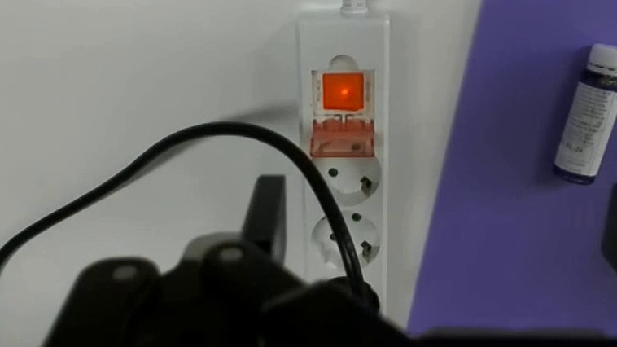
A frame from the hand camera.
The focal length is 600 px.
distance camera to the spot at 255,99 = 0.357 metres.
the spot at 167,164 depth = 0.379 metres.
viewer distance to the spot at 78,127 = 0.373 metres.
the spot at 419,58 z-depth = 0.340 metres.
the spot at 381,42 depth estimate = 0.300 metres.
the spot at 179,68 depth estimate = 0.354 metres.
